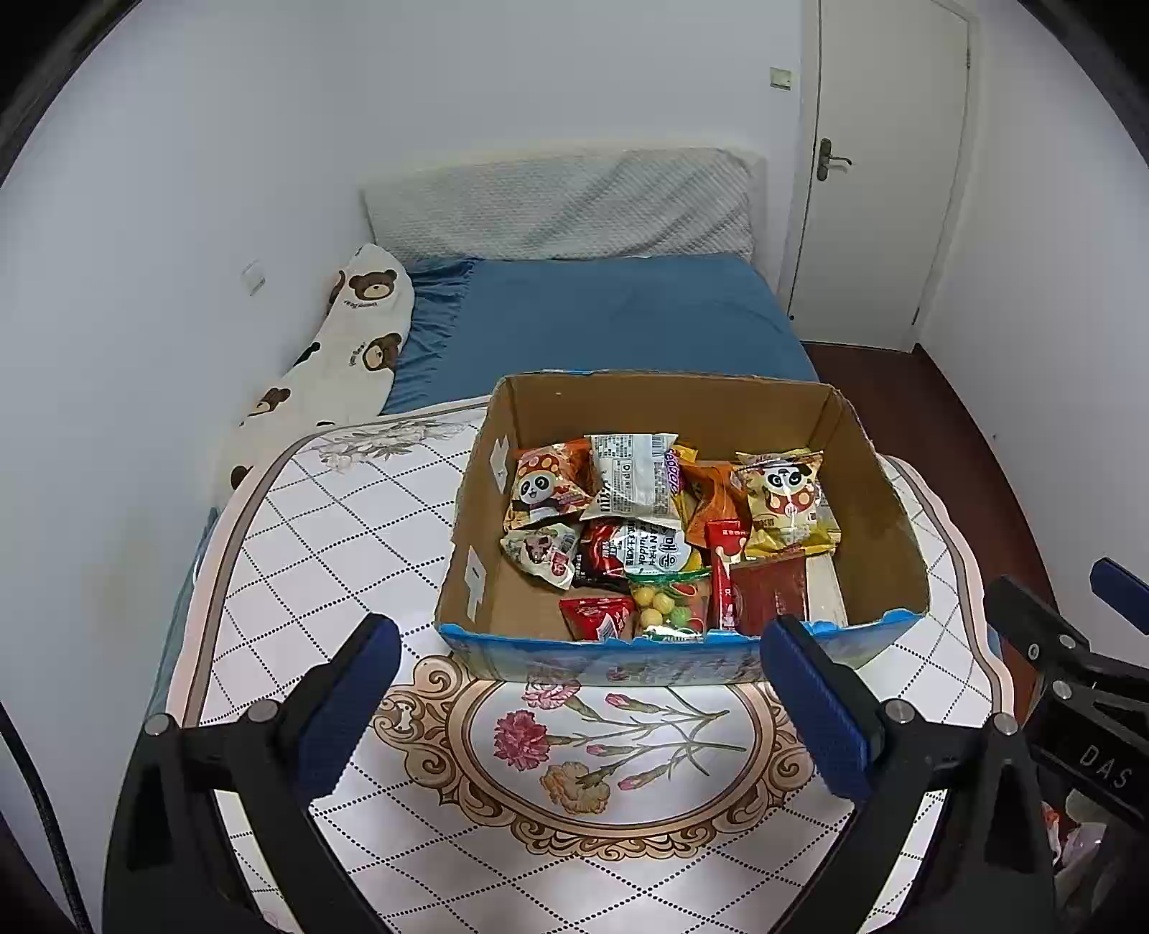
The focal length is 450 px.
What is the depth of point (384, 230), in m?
1.399
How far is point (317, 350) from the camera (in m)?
1.142
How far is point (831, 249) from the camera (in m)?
1.573
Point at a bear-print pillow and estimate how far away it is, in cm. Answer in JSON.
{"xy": [352, 338], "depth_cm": 119.6}
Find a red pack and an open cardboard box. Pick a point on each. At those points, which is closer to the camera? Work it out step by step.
Red pack: pixel (597, 618), depth: about 33.6 cm
Open cardboard box: pixel (884, 547), depth: about 29.8 cm
Depths: 29.8 < 33.6
Closer: open cardboard box
